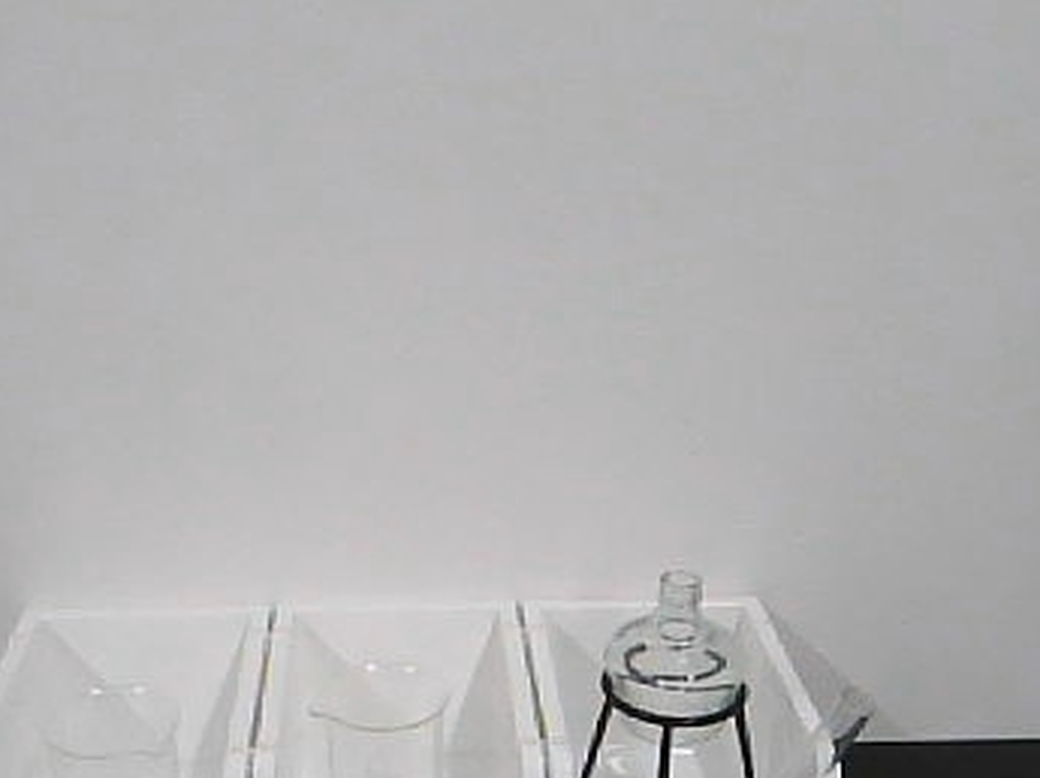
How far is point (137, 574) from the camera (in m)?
0.936
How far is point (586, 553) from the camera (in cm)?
94.4
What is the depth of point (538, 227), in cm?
85.9
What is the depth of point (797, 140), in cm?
84.8
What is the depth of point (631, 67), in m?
0.826
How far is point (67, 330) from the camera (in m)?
0.867
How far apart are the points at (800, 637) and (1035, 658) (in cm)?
16.9
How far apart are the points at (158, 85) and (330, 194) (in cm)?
11.0
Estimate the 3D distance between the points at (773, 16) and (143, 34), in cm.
34.6
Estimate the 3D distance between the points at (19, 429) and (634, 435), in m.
0.373
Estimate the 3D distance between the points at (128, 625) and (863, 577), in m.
0.471
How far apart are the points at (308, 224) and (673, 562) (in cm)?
30.9
